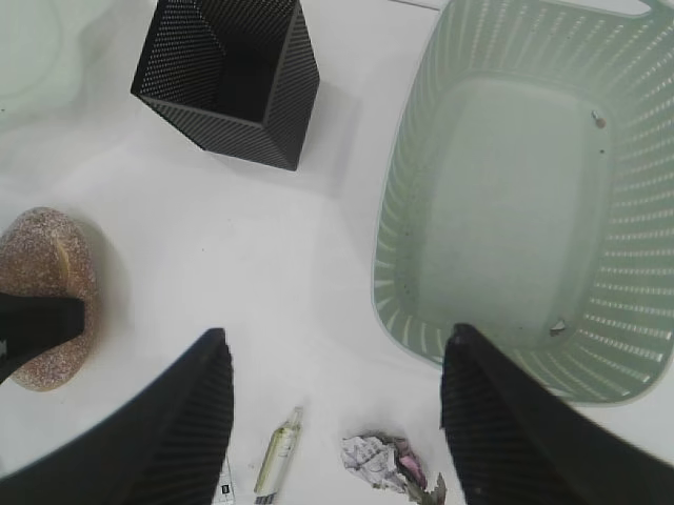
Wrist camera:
the spot at x=442, y=234 depth estimate	349 mm.
the spot at x=453, y=398 depth (from camera)	110 mm.
camera depth of the spot at x=131, y=140	376 mm.
depth reading for the spot at x=81, y=367	359 mm.
depth reading for the spot at x=408, y=216	348 mm.
depth of the spot at x=273, y=335	352 mm.
